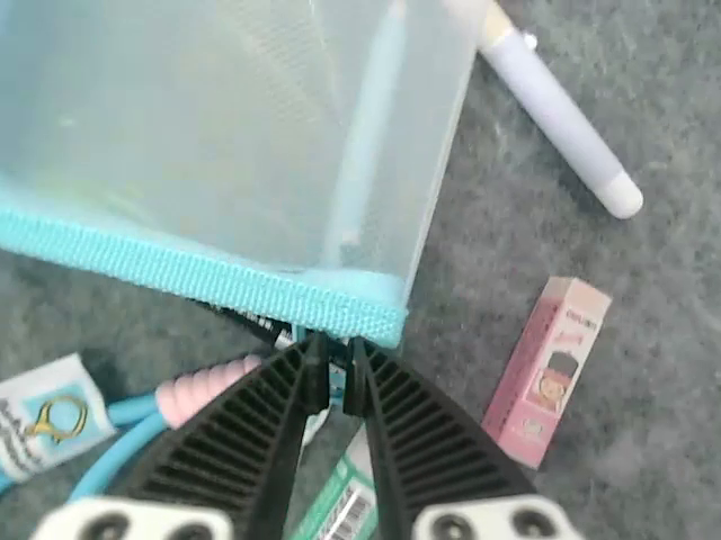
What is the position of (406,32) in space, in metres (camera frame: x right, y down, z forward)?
(0.011, -0.076, 0.163)

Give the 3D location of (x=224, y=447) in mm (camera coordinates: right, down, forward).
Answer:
(-26, 31, 89)

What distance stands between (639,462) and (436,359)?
8.3 centimetres

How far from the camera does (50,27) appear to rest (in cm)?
14.8

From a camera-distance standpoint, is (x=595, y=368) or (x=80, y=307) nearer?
(x=80, y=307)

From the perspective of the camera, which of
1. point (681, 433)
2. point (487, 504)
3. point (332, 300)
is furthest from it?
point (681, 433)

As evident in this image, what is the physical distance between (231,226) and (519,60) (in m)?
0.11

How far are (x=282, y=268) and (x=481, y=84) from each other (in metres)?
0.09

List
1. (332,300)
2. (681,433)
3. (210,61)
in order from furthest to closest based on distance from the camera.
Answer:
(681,433)
(210,61)
(332,300)

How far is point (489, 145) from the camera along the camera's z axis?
169 mm

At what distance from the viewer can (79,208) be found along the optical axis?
5.93 inches

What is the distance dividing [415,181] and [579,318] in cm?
6.9

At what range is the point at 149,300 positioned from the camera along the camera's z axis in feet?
0.50

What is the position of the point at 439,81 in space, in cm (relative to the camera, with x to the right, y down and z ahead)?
(2.3, -6.1, 16.5)

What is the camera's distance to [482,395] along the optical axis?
0.559 feet

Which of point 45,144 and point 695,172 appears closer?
point 45,144

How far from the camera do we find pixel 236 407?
10.1 centimetres

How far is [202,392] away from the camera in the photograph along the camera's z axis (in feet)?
0.48

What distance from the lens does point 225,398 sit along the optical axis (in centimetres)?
10.1

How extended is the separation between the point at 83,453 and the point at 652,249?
0.20 m

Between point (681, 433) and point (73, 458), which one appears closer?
point (73, 458)

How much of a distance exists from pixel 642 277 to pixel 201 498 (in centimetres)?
16.0

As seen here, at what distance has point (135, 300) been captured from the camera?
152mm
